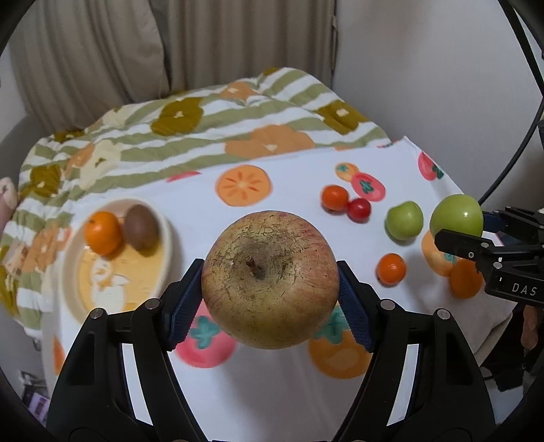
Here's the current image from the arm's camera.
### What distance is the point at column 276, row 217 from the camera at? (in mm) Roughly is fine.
102

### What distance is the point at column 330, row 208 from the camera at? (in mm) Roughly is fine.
270

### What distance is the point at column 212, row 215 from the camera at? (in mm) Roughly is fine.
276

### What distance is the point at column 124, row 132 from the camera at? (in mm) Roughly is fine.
747

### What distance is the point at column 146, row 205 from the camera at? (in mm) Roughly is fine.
246

